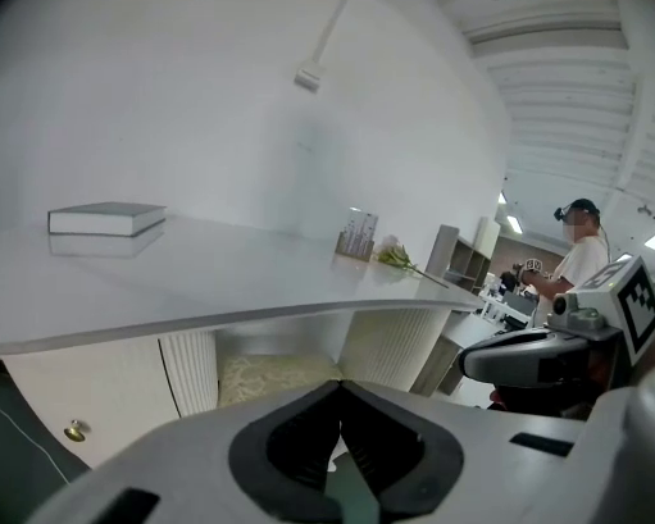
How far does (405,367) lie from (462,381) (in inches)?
62.14

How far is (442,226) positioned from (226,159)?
1.196 metres

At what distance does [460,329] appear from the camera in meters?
1.126

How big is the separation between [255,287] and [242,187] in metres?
0.525

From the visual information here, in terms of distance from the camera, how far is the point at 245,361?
1.600 ft

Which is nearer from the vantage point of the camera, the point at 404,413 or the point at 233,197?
the point at 404,413

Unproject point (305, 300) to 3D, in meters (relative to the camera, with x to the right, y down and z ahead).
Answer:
(-0.021, 0.036, 0.181)

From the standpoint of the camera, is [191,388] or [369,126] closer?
[191,388]

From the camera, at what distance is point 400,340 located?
0.470 metres

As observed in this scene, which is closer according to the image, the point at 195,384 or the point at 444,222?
the point at 195,384

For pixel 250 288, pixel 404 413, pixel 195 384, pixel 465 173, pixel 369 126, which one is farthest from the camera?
pixel 465 173

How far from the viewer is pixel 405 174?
886mm

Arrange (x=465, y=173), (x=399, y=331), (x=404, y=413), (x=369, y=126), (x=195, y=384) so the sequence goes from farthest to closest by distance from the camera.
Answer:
(x=465, y=173) > (x=369, y=126) > (x=399, y=331) > (x=195, y=384) > (x=404, y=413)

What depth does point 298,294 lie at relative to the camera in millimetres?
192

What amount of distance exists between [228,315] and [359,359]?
0.524m

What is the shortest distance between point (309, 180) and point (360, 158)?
0.813 ft

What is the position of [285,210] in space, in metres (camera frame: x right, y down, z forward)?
(-0.149, -0.182, 0.676)

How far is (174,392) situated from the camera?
186mm

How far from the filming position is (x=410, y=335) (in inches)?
18.18

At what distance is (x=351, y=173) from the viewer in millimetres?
755

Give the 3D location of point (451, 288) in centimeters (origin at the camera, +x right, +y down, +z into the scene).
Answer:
(36.9, 7.3, 50.7)

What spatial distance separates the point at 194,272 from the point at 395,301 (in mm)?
246

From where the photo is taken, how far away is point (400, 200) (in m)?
0.916
